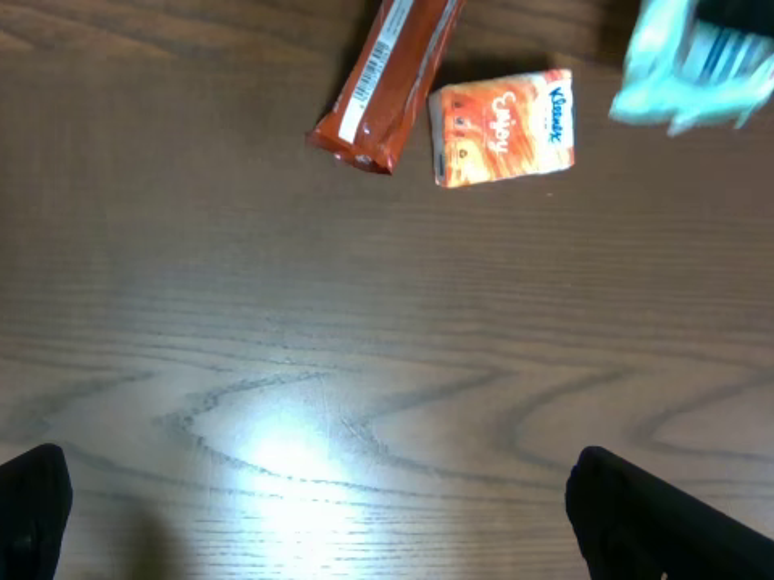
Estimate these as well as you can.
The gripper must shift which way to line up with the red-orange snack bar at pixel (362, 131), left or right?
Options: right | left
right
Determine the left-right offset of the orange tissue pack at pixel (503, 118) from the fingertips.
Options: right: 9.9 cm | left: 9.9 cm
right: 9.9 cm
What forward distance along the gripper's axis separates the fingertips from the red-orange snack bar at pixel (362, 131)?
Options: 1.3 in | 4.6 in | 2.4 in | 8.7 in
8.7 in
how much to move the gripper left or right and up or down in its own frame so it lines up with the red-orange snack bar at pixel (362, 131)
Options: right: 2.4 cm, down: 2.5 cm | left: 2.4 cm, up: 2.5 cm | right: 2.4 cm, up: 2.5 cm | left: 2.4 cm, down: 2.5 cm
right: 2.4 cm, up: 2.5 cm
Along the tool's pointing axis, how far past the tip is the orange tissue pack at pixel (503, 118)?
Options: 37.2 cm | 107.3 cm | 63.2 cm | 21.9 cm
21.9 cm
